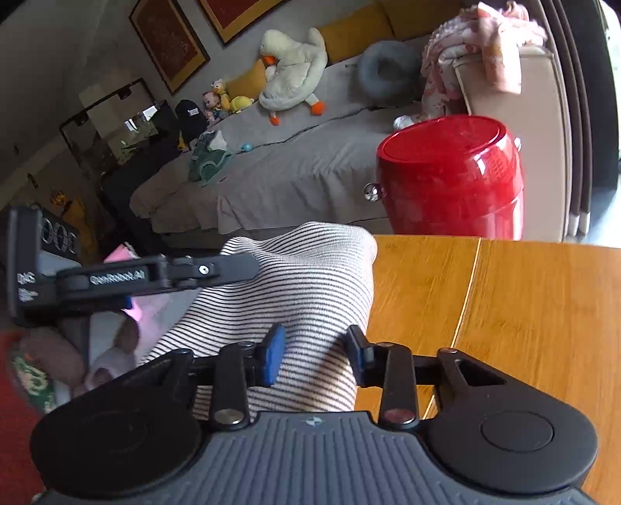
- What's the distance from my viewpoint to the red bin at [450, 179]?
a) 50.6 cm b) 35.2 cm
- b)
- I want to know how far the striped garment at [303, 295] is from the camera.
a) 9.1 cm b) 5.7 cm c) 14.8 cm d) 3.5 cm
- c)
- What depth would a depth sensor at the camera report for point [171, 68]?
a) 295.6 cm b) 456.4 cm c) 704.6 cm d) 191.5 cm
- d)
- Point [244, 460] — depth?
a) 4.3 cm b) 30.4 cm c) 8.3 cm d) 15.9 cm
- a)
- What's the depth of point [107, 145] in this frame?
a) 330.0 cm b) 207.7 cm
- b)
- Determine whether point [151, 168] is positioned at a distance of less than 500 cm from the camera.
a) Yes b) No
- a)
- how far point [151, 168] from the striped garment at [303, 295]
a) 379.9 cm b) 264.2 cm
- b)
